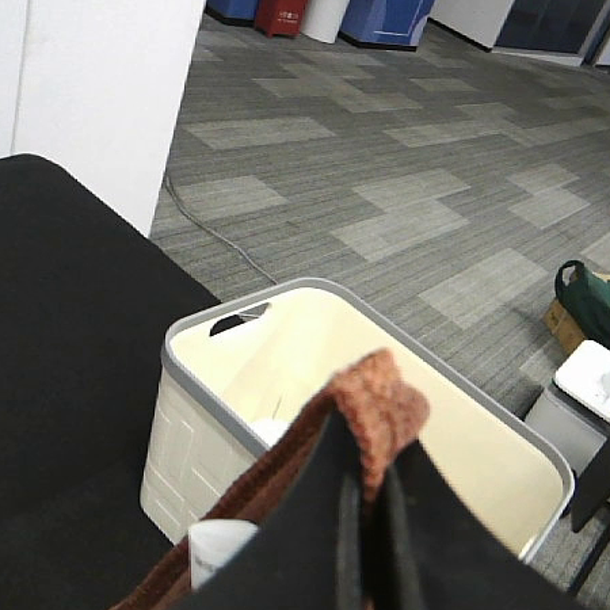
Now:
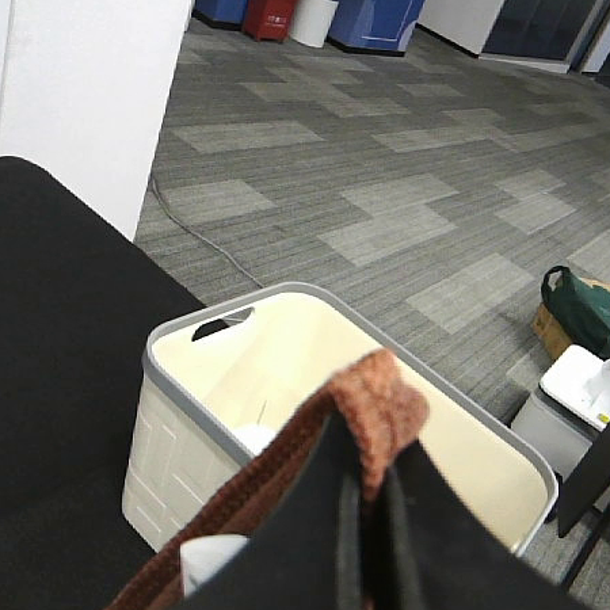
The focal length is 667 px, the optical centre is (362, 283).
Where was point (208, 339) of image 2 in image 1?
[224, 334]
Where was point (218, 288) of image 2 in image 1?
[232, 283]
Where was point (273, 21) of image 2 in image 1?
[285, 16]
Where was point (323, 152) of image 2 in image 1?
[335, 148]
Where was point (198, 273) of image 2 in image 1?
[212, 269]
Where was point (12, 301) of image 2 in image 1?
[32, 297]
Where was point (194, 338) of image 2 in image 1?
[211, 333]
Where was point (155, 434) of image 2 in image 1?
[173, 428]
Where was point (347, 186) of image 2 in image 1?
[360, 181]
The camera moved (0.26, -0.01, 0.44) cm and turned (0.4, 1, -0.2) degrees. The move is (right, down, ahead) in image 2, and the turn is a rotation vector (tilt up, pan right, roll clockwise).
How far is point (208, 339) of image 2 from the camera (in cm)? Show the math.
In image 1: (224, 334)
Lens distortion: small
Without the rotation = (224, 334) rotated by (-0.4, -1, 0.2) degrees = (212, 338)
Shift in x = 212 − 208 = 4 px, too small to triangulate
Depth by eye ≈ 66.5 cm
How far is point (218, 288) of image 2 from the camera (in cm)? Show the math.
In image 1: (232, 283)
Lens distortion: small
Without the rotation = (232, 283) rotated by (-0.4, -1, 0.2) degrees = (220, 287)
Shift in x = 220 − 218 = 2 px, too small to triangulate
Depth by eye ≈ 234.8 cm
